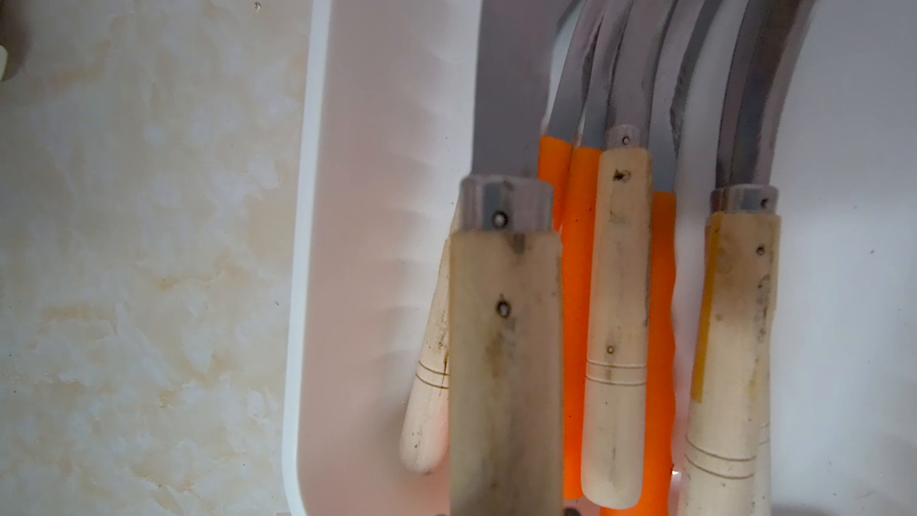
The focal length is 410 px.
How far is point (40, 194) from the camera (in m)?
0.284
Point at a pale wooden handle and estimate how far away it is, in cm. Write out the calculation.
Location: (621, 255)
Edge pixels: (589, 327), (648, 329)
Size in pixels = √((648 − 589)² + (329 − 327)²) = 59 px
Physical size ≈ 2.2 cm
Depth = focal length × physical size ÷ size in pixels = 410 × 2.2 ÷ 59 = 15.3 cm
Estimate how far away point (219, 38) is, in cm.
23.2
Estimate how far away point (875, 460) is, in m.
0.166
